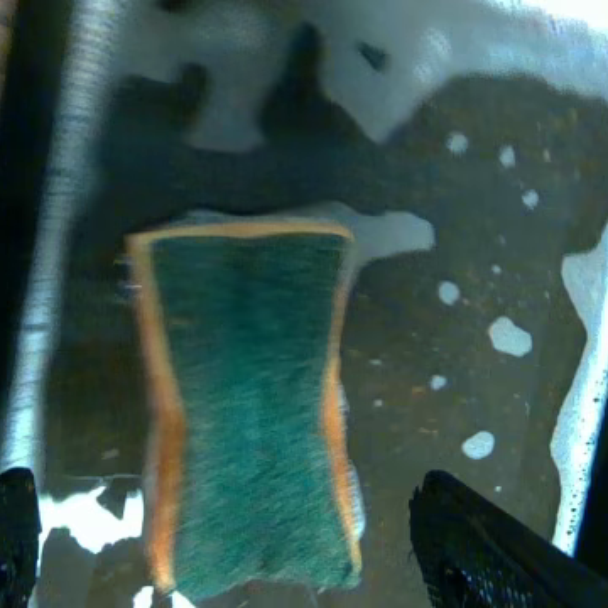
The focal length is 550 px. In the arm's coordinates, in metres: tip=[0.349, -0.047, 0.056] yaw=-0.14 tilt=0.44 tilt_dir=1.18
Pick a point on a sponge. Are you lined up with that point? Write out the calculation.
Sponge: pixel (254, 514)
Where the gripper would land: (206, 441)
Gap right in the image ≈ 0.012 m
Gap up in the image ≈ -0.019 m
Image right, in the arm's axes = (cos(yaw), sin(yaw)) = (cos(-0.14), sin(-0.14)) = (0.990, -0.140)
Image up, in the arm's axes = (-sin(yaw), cos(yaw)) = (0.140, 0.990)
Move = gap right * image right + gap up * image up = 0.012 * (0.990, -0.140) + (-0.019) * (0.140, 0.990) = (0.009, -0.020) m
Target = tip + move = (0.349, -0.047) + (0.009, -0.020) = (0.358, -0.067) m
Length of the move = sqrt(0.009^2 + (-0.020)^2) = 0.022 m
Lined up (within 0.02 m)? 0.022 >= 0.02, so no
